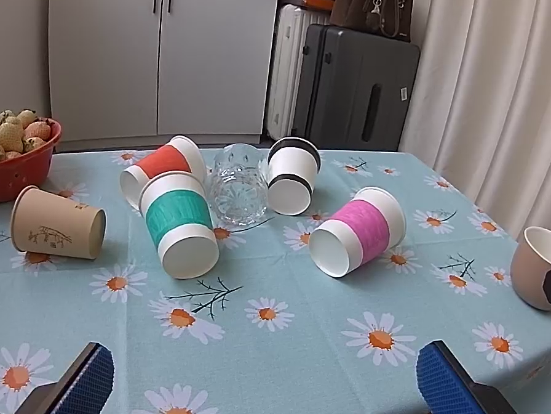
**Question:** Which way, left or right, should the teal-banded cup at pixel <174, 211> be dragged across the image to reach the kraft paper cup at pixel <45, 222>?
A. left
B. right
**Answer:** A

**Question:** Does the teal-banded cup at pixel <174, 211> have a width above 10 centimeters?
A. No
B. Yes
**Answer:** A

